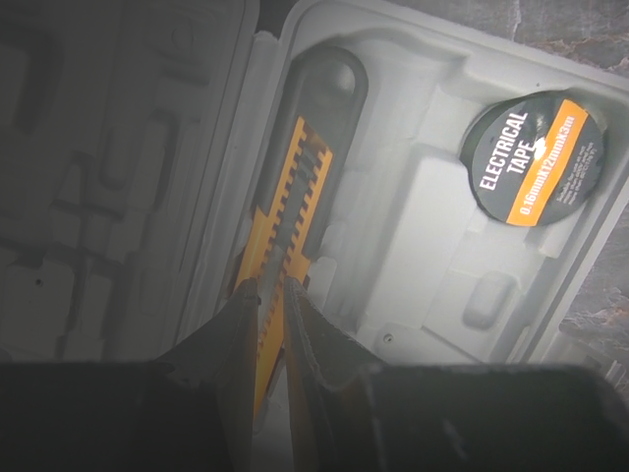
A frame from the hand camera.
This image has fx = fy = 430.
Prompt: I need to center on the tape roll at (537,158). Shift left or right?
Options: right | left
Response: right

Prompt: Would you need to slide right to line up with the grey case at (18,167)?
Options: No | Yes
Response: No

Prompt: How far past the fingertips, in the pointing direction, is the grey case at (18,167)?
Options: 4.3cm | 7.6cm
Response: 4.3cm

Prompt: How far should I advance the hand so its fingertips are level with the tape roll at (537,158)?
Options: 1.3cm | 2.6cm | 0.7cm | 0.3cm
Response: 2.6cm

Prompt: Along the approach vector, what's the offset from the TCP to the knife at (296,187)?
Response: 2.3cm

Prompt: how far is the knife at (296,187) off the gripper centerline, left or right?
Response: right by 0.9cm

